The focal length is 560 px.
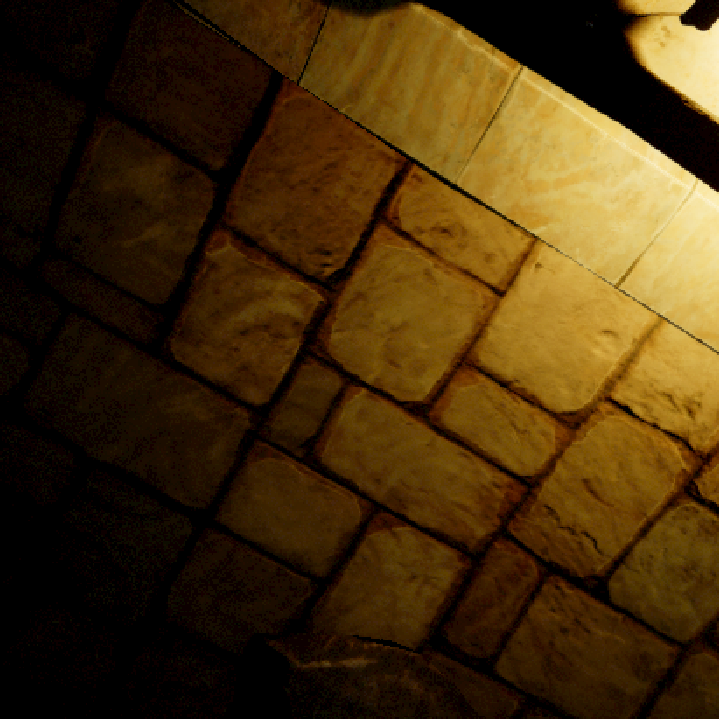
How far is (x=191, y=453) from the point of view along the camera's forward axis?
2315 millimetres

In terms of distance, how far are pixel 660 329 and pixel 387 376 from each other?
1.03 m

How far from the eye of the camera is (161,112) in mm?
2026

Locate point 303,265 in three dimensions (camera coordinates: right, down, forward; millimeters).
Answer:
(-199, -349, 2099)

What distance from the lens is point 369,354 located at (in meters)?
2.15

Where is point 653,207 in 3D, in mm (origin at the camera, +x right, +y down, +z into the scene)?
(992, -514, 1796)

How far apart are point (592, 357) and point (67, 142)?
2054mm

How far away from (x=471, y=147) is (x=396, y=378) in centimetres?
88

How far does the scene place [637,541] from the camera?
2.19 meters

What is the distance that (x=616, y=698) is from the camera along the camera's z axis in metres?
2.32

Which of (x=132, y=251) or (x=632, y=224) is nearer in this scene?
(x=632, y=224)

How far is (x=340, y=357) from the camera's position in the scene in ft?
7.15

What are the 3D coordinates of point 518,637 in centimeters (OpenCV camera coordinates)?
(68, 118, 231)

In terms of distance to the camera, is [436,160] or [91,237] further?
[91,237]

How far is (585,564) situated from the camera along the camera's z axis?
2252 millimetres

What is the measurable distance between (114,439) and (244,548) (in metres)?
0.67

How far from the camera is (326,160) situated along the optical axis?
1.98 metres

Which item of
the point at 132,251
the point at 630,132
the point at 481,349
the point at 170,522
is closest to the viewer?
the point at 630,132

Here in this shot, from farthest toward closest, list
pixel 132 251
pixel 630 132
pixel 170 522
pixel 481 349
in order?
pixel 170 522 → pixel 132 251 → pixel 481 349 → pixel 630 132

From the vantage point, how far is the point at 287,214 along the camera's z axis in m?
2.06

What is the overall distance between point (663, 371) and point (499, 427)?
645 mm

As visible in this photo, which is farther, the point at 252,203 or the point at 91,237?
the point at 91,237

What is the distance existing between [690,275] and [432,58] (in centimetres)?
114
